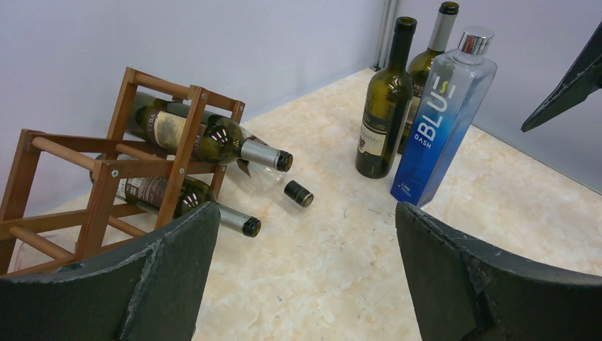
### Compare the green wine bottle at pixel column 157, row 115 and the dark wooden wine rack at pixel column 101, row 214: which one is farther from the gripper's fingertips?
A. the green wine bottle
B. the dark wooden wine rack
A

### In the picture, would the green wine bottle be moved right or left to get to the black cap at pixel column 295, row 191?
A. left
B. right
B

### Is a 10 cm forward movement of the gripper going to overshoot the black cap at pixel column 295, row 191 with the fingertips?
A. No
B. Yes
A

### The black cap at pixel column 295, row 191 remains still. In the picture, must the green wine bottle travel down or up to get to it?
A. down
B. up
A

